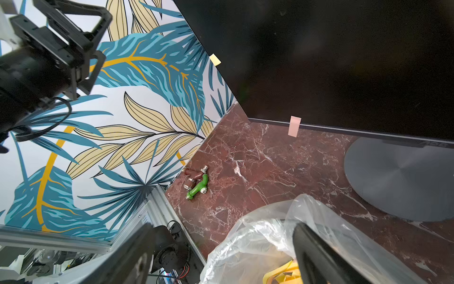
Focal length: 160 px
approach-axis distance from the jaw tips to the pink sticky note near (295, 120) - 0.25 metres.
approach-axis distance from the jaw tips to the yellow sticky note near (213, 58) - 0.25 metres.
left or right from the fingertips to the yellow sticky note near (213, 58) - Left.
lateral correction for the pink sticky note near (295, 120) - Right.
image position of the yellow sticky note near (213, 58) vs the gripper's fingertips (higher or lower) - Higher.
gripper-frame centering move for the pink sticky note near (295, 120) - Right 0.15 metres, down 0.03 metres.
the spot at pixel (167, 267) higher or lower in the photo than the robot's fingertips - Lower.
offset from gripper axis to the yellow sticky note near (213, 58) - Left 0.02 metres, up 0.08 metres.
